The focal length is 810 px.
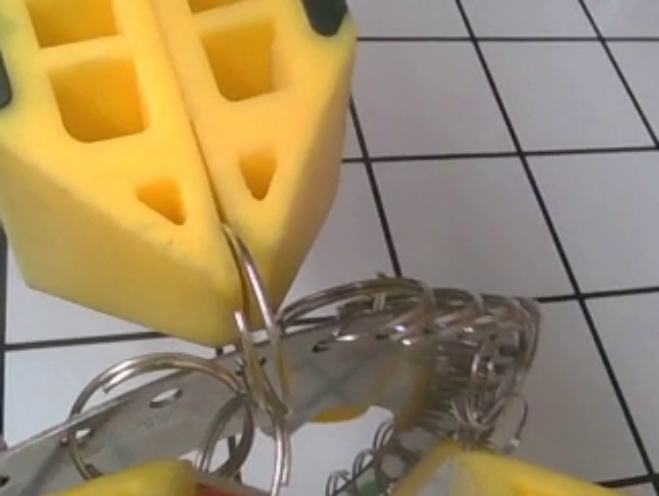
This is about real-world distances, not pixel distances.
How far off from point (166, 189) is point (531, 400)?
348 mm

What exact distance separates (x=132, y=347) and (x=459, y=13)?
0.333 metres

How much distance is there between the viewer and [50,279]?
0.358 feet

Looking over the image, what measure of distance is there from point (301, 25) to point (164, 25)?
0.69 inches

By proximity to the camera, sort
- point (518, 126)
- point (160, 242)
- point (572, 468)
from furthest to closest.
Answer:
point (518, 126), point (572, 468), point (160, 242)

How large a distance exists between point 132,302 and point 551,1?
21.84 inches

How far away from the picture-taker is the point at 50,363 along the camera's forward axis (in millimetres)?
371

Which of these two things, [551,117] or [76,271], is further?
[551,117]

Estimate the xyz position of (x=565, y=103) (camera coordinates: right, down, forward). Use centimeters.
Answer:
(15.6, -9.6, 53.3)

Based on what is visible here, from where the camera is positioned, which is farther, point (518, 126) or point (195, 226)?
point (518, 126)

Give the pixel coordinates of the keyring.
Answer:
[258,380]

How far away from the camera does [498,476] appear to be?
8.4cm

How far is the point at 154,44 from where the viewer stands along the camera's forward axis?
0.097 m

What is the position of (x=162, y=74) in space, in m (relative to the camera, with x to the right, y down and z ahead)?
(-0.020, -0.021, 0.097)

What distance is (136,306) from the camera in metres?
0.104

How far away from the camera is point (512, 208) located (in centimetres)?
47.6

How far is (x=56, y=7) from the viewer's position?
0.098 meters

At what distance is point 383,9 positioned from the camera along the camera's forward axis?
0.550m
